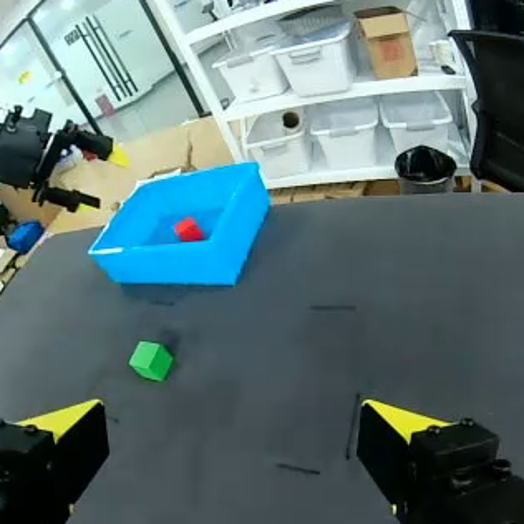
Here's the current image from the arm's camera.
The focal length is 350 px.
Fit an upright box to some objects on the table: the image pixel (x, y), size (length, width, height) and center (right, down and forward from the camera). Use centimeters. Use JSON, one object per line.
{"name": "green cube", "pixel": [151, 360], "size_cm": [3.7, 3.2, 2.8], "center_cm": [-11.5, 10.7, 35.2]}

